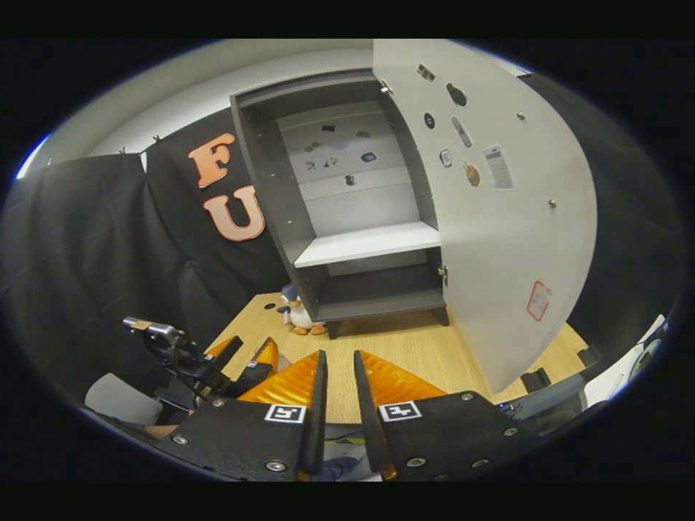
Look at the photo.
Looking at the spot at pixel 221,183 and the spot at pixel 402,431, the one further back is the spot at pixel 221,183.
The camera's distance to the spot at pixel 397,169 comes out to 32.1 in.
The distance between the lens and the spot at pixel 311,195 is 32.7 in.
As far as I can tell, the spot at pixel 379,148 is 30.9 in from the camera.
